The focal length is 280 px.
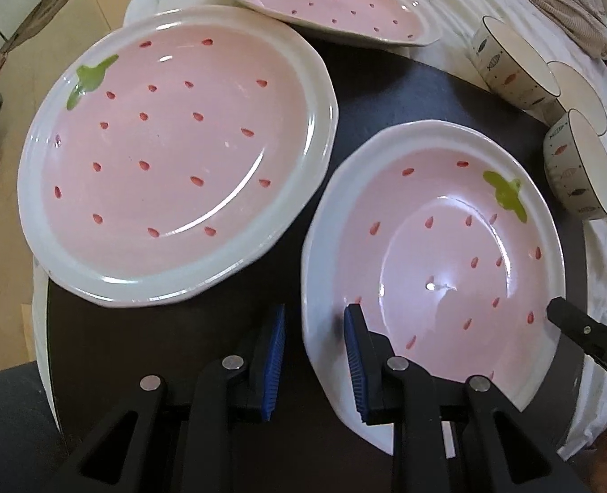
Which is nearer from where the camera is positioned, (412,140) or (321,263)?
(321,263)

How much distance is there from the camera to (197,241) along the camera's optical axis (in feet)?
0.415

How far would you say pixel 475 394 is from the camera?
0.058m

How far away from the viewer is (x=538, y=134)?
0.661 feet

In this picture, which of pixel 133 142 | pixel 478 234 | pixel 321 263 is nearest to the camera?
pixel 321 263

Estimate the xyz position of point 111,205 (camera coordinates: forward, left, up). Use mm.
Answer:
(128, 109, 23)

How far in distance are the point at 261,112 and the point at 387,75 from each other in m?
0.109

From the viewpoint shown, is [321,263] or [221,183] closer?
[321,263]

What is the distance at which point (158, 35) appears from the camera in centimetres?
13.3

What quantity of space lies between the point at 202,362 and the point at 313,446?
0.081m

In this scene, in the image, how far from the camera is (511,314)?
0.151 meters

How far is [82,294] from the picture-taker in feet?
0.305

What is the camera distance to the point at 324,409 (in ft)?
0.444

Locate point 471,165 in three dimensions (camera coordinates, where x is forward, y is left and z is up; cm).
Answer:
(15.2, -11.0, 5.3)

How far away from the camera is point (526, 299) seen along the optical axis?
0.491ft

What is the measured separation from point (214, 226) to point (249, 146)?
5.0 centimetres

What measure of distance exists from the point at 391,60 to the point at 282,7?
0.359ft

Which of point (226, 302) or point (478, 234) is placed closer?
point (226, 302)

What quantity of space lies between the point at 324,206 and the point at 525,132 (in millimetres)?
252

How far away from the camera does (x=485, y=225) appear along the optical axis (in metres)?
0.161

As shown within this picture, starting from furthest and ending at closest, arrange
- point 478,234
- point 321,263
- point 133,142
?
1. point 478,234
2. point 133,142
3. point 321,263

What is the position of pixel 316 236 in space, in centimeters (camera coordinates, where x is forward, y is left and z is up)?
(11.4, -0.5, 0.4)

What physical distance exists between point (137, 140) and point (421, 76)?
0.218 m
